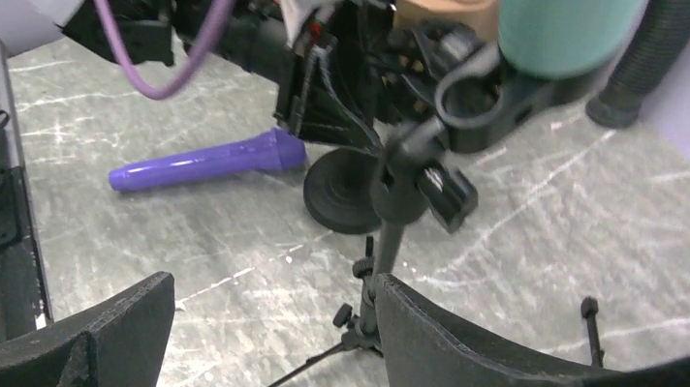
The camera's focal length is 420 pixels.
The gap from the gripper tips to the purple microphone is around 13.4 inches.
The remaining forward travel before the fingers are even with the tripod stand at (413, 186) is 0.7 inches.
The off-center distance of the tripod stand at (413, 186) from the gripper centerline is 1.8 inches to the right.
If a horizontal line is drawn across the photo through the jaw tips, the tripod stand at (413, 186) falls above it.
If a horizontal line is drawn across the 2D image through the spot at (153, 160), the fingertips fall below it.
